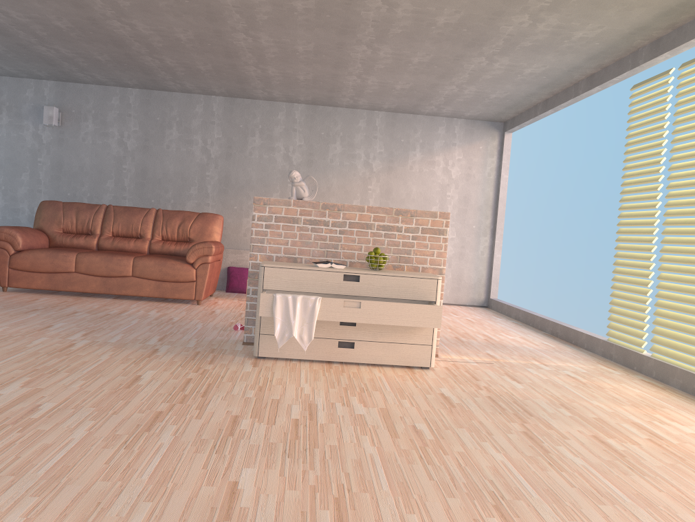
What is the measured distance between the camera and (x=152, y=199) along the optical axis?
25.7ft

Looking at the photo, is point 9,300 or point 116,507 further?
point 9,300

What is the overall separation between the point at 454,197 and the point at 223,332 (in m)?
4.32

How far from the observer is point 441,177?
8063 millimetres

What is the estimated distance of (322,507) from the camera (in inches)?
74.0

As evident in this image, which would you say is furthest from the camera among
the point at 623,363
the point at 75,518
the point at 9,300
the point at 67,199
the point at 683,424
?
the point at 67,199

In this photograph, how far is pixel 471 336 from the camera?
5.55 metres

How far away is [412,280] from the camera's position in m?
3.94

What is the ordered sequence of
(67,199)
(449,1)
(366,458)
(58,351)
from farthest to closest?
(67,199) → (449,1) → (58,351) → (366,458)

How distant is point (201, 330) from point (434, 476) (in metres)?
2.99

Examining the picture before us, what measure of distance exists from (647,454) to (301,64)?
15.4ft

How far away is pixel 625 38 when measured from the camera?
4582 millimetres

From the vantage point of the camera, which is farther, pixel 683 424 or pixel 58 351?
pixel 58 351

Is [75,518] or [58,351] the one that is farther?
[58,351]

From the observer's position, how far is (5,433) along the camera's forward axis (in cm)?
229

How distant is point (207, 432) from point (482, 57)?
417cm

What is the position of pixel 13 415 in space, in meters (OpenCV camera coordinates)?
(-1.37, 0.63, 2.50)

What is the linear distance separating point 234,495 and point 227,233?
621cm

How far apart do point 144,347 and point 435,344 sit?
6.26 ft

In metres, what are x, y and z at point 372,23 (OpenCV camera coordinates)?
(0.20, -1.83, 4.69)

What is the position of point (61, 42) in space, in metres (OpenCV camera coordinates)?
(-2.77, -2.11, 5.91)

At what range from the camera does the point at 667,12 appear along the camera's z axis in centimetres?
404

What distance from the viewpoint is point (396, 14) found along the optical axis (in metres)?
4.45
